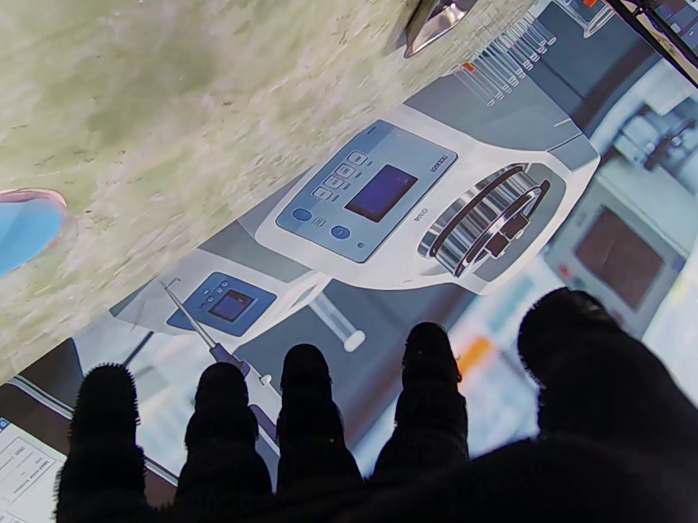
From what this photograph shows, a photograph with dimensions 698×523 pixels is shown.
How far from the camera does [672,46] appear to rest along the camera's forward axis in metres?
1.25

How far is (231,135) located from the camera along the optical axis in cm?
33.3

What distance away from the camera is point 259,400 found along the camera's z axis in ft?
1.79

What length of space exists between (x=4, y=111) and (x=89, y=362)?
0.46 metres

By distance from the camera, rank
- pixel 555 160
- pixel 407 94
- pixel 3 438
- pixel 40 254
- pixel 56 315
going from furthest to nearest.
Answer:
1. pixel 555 160
2. pixel 407 94
3. pixel 3 438
4. pixel 56 315
5. pixel 40 254

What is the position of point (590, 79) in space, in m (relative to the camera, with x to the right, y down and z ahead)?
(0.581, -0.442, 1.020)

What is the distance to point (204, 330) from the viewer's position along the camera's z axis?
1.832ft

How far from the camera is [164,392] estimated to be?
0.53 m

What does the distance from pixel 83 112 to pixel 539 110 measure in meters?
0.97

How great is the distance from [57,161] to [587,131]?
1.06 metres

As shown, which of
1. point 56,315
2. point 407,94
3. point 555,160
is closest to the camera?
point 56,315

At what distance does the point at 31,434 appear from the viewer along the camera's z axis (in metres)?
0.47

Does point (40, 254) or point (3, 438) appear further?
point (3, 438)

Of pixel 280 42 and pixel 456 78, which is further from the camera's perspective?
pixel 456 78

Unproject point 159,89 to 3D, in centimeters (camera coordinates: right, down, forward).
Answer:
(-11.0, -10.0, 22.0)

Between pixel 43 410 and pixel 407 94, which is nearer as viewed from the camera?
pixel 43 410

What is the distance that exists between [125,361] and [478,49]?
874 mm

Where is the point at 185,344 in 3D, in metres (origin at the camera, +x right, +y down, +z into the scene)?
(-0.237, 0.120, 0.552)

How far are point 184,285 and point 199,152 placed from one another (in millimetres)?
306

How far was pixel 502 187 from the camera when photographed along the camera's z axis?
0.81 m

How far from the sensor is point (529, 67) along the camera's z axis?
0.98 metres

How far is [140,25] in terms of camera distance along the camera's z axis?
0.17 meters

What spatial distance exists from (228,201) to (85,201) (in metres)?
0.22
